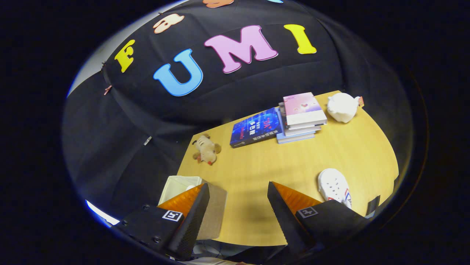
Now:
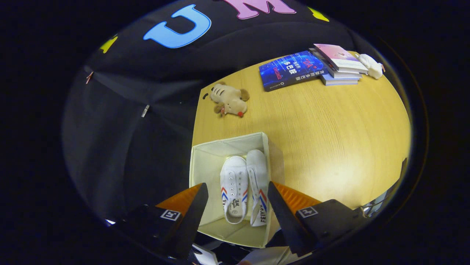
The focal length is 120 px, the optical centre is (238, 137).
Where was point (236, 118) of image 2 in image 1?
[207, 165]
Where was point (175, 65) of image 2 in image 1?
[175, 111]
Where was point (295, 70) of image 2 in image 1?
[254, 131]
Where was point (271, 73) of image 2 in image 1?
[238, 132]
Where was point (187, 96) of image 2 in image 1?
[183, 137]
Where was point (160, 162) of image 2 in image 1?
[150, 184]
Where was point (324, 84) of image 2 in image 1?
[277, 142]
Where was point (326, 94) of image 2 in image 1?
[276, 152]
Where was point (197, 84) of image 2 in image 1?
[192, 129]
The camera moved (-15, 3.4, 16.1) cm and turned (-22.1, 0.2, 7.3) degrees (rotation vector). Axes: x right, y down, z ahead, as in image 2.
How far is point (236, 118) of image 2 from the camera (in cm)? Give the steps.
Same point in image 1: (207, 165)
Lens distortion: too large to triangulate
Depth: about 47.3 cm
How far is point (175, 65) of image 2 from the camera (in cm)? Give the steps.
Same point in image 1: (175, 111)
Lens distortion: too large to triangulate
Depth: about 52.2 cm
